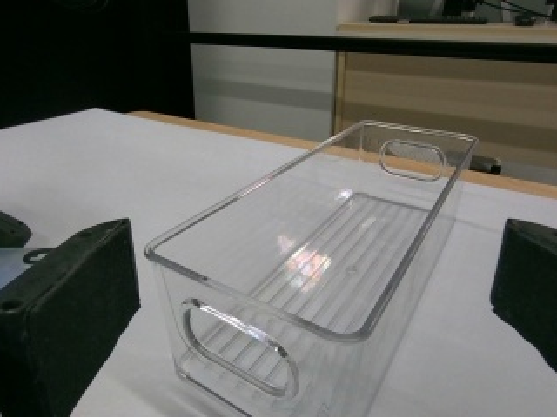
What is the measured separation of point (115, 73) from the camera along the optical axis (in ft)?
4.958

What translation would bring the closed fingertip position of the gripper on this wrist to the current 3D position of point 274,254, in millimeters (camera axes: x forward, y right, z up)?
(144, -12, -25)

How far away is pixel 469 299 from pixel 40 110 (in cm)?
149.3

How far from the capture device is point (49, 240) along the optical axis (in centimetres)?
29.8

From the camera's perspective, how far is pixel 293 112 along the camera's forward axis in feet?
5.374

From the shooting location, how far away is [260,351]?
0.194 metres

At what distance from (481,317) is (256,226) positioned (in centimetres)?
14.3

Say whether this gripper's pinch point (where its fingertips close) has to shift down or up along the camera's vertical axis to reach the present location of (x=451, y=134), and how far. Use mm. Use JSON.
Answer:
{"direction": "up", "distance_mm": 66}

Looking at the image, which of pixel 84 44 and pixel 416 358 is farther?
pixel 84 44

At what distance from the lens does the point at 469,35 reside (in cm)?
114.4

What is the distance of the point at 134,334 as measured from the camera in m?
0.211

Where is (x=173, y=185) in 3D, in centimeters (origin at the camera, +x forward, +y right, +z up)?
(39.5, -11.0, 2.5)

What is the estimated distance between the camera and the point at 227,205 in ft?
0.651

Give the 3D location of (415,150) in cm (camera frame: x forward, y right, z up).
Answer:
(32.2, 11.7, 5.0)

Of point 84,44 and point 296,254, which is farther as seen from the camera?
point 84,44

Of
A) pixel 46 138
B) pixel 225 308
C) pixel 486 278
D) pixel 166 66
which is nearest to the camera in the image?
pixel 225 308

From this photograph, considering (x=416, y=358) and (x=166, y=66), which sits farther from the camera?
(x=166, y=66)

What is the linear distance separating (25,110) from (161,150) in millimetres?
1076

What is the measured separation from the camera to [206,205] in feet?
1.161

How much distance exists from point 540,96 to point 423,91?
1.155 ft

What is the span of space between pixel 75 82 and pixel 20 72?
0.190 metres

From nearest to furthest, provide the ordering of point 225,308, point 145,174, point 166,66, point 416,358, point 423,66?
point 225,308 → point 416,358 → point 145,174 → point 423,66 → point 166,66

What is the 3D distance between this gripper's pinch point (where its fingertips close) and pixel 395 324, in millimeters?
82

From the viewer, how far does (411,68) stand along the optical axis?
52.28 inches

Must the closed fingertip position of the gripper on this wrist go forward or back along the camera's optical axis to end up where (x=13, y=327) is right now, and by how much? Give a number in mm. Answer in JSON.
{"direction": "back", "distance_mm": 56}

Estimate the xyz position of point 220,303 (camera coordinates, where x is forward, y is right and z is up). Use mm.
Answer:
(141, -22, -35)

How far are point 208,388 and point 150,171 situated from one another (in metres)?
0.307
